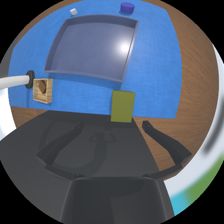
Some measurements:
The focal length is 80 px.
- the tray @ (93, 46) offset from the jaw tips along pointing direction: 12 centimetres
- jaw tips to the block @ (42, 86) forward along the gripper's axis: 10 centimetres
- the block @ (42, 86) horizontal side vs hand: left
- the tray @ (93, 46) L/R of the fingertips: left
